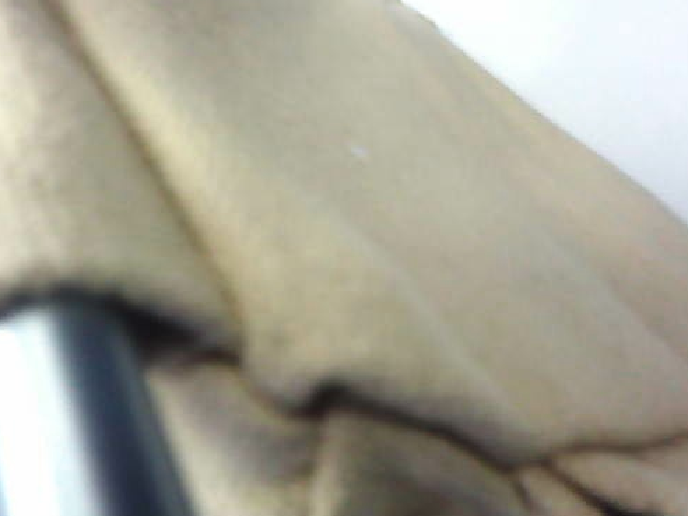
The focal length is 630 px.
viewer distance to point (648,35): 0.19 m
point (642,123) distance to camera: 0.18 m
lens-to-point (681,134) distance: 0.17 m
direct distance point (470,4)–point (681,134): 0.09 m
